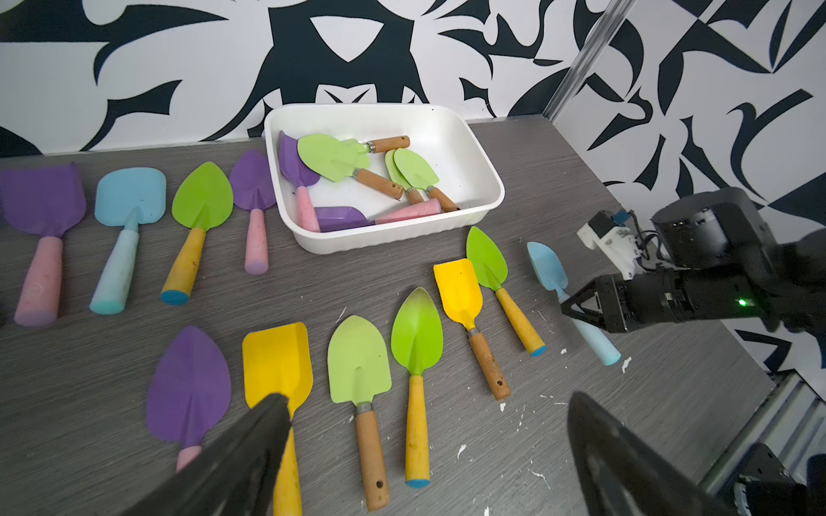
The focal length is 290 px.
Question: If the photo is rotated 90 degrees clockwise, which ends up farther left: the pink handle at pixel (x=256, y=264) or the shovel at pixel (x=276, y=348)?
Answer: the shovel

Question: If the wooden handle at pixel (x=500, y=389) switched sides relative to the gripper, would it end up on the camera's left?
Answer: yes

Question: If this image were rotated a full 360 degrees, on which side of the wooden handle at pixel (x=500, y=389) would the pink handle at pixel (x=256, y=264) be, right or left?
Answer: left

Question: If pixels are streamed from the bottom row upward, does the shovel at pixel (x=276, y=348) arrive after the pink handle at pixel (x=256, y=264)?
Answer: no

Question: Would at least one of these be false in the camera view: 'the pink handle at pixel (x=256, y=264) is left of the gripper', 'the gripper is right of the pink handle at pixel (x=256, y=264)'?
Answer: no

